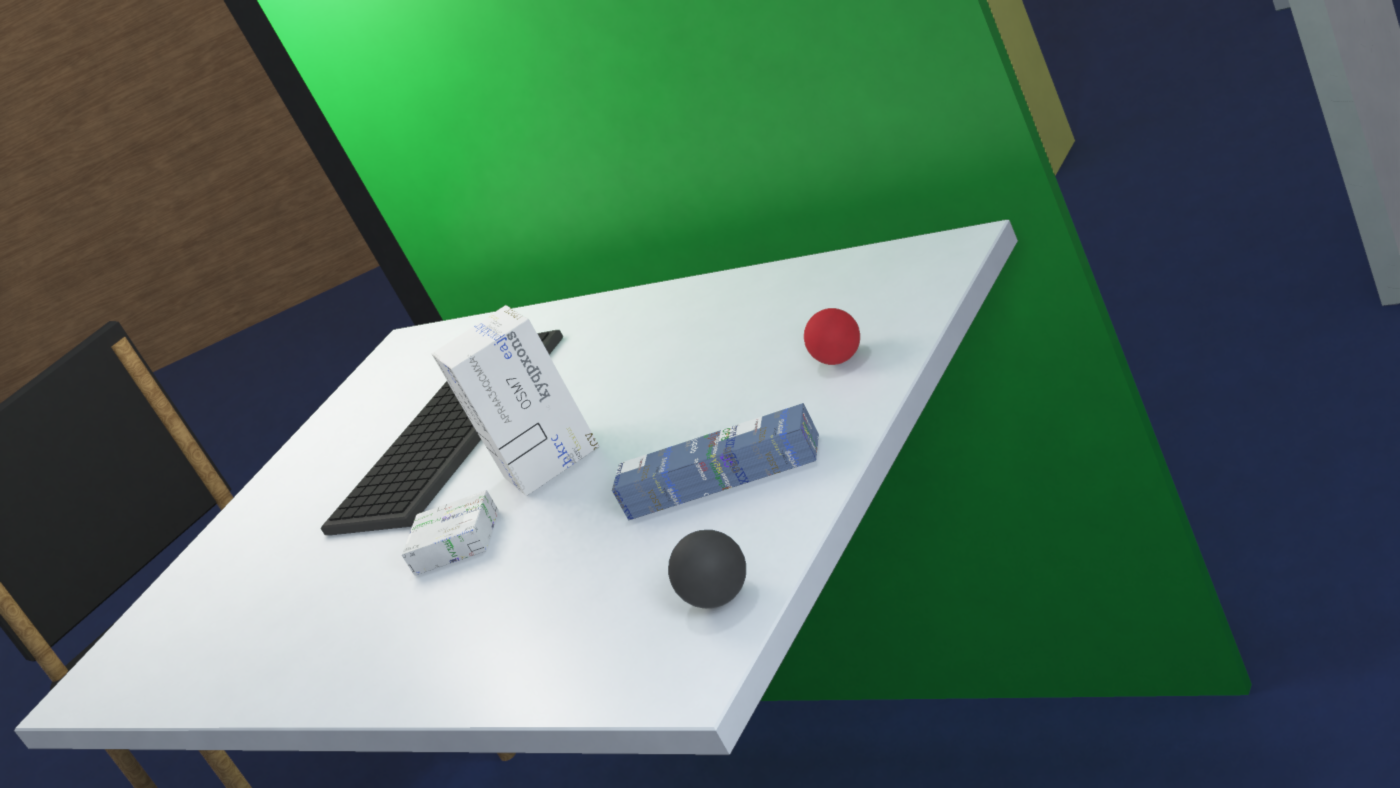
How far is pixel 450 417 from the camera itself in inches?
82.07

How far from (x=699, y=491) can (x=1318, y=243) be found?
1857 millimetres

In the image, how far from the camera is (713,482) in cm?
170.4

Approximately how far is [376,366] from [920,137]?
0.79m

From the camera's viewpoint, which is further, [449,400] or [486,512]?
[449,400]

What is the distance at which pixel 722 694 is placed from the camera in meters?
1.44

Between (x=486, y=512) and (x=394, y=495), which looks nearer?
(x=486, y=512)

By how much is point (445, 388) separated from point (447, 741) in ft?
2.18

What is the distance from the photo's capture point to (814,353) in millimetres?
1800

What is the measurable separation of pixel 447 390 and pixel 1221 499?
3.971 ft

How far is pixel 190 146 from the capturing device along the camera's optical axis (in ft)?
16.84

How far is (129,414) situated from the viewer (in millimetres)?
2874

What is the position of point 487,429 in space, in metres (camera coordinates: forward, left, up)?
(1.836, 0.215, -0.036)

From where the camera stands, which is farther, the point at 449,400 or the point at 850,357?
the point at 449,400

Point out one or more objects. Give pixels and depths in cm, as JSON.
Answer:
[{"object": "ball", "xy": [707, 569], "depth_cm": 150.6}]

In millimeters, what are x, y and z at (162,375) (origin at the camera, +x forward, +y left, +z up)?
(5358, 1584, 55)

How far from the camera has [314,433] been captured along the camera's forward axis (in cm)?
227.1

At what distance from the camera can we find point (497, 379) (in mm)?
1828
